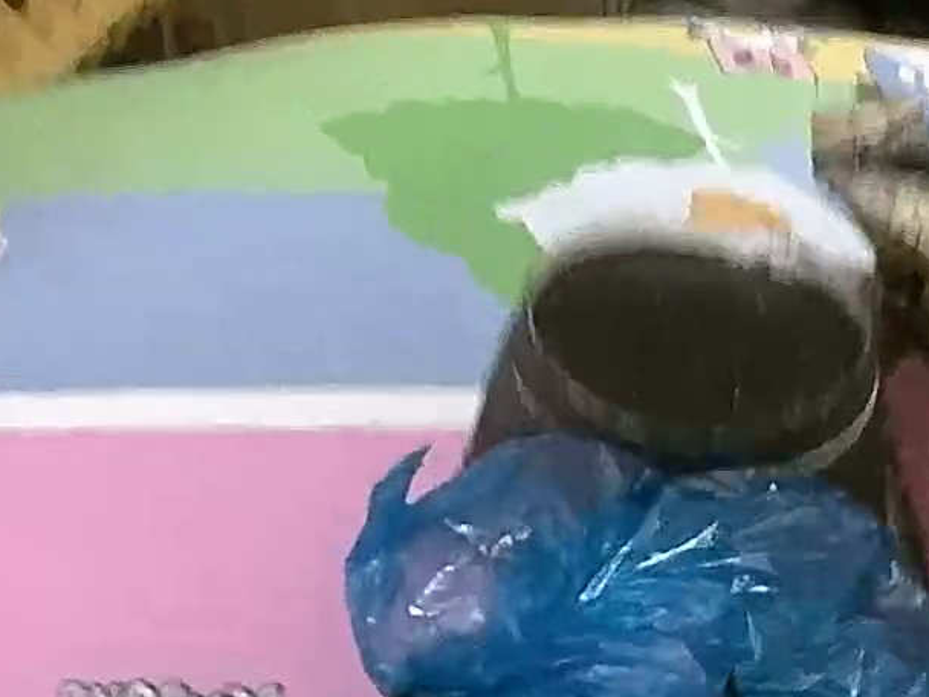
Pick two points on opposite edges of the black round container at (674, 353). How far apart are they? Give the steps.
Physical span ≈ 5.7 cm
Opposite edges: (506, 336), (877, 392)
Apparent span = sqrt((877 - 506)^2 + (392 - 336)^2) = 375 px
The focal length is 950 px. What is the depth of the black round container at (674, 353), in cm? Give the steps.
Distance = focal length * physical span / apparent span = 950 * 5.7 / 375 = 14.4 cm
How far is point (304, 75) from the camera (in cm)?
34.1
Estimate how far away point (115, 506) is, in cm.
19.7
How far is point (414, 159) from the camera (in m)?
0.306
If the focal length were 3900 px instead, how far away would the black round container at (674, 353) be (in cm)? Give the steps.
Distance = focal length * physical span / apparent span = 3900 * 5.7 / 375 = 59.3 cm
